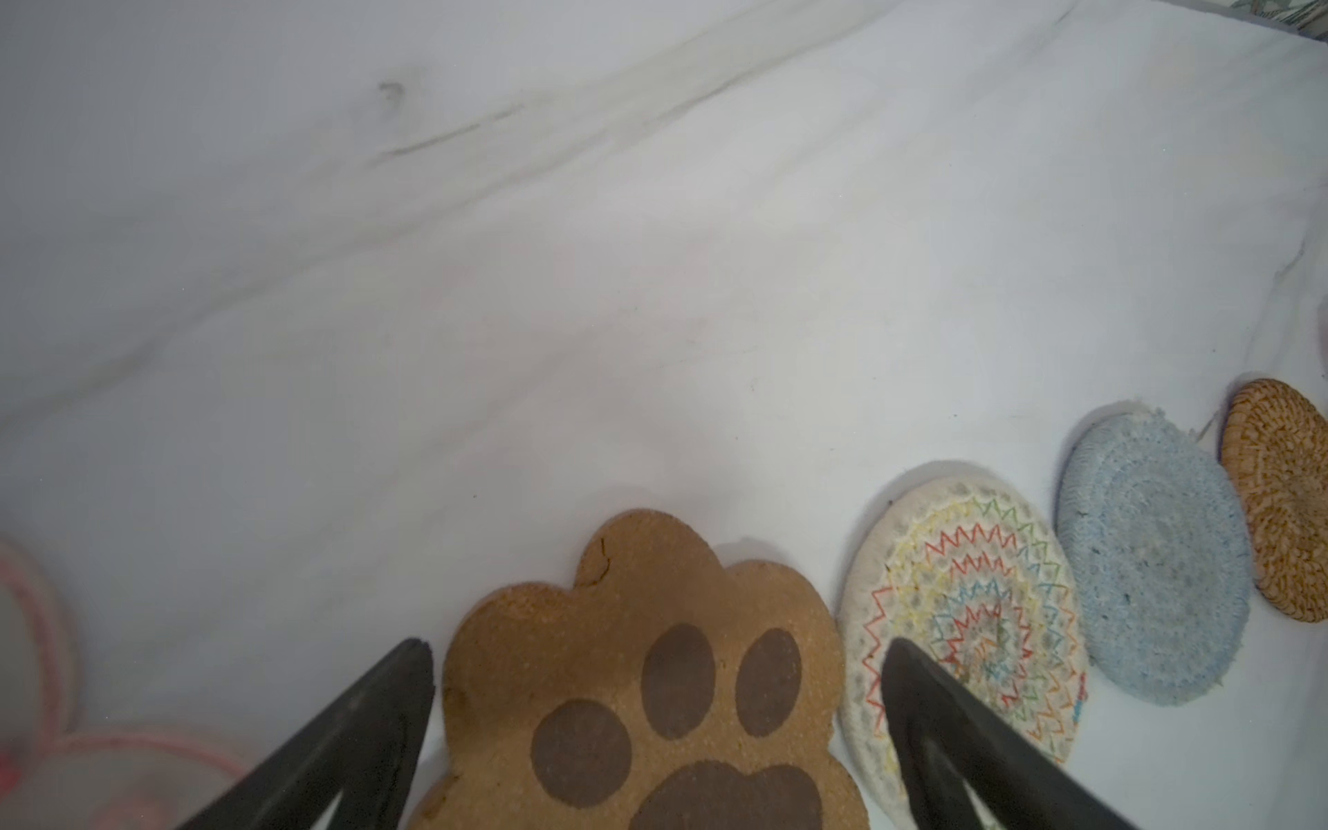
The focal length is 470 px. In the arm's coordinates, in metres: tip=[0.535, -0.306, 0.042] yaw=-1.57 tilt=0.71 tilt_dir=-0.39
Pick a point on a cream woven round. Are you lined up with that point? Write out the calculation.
Cream woven round: pixel (961, 580)
Where the gripper would land if lowered vertically: (626, 642)
Gap right in the image ~ 0.111 m
Gap up in the image ~ 0.008 m
Image right, in the arm's axes = (cos(yaw), sin(yaw)) = (cos(-1.57), sin(-1.57)) = (0.001, -1.000)
Image up, in the arm's axes = (-sin(yaw), cos(yaw)) = (1.000, 0.001)
Move = gap right * image right + gap up * image up = 0.111 * (0.001, -1.000) + 0.008 * (1.000, 0.001) = (0.008, -0.111) m
Target = tip + move = (0.535, -0.306) + (0.008, -0.111) = (0.543, -0.417) m
Length of the move = sqrt(0.008**2 + (-0.111)**2) = 0.111 m
Lined up (within 0.02 m)? 0.111 >= 0.02, so no
